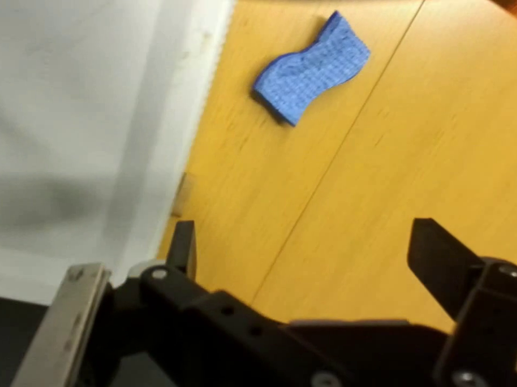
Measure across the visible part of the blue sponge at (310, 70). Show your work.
Actual size ≈ 11.3 cm
Endpoints: (268, 105), (355, 34)
Size in the image = √((355 − 268)² + (105 − 34)²) = 112 px
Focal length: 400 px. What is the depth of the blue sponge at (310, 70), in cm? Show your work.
Distance from the camera = focal length × actual size ÷ size in the image = 400 × 11.3 ÷ 112 = 40.4 cm
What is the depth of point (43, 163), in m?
0.272
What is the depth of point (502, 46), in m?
0.434
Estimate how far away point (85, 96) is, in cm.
25.8
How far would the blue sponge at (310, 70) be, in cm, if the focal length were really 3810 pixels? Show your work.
Distance from the camera = focal length × actual size ÷ size in the image = 3810 × 11.3 ÷ 112 = 384.4 cm
